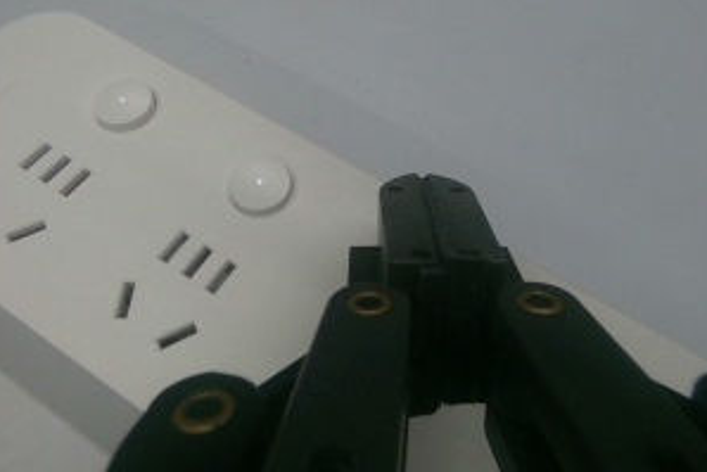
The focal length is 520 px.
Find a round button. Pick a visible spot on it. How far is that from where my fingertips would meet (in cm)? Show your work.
Where the fingertips would meet: at (405, 217), depth ≈ 11.2 cm
Round button: at (126, 100), depth ≈ 12.5 cm
Ahead = object depth - fingertip depth = 12.5 - 11.2 = 1.3 cm
Right of the fingertips ≈ -6.7 cm
Down from the fingertips ≈ -2.8 cm
Distance = √(ahead² + right² + down²) = √(1.3² + (-6.7)² + (-2.8)²) = 7.4 cm
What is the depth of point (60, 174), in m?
0.116
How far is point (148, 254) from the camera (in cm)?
10.8
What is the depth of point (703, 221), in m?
0.159
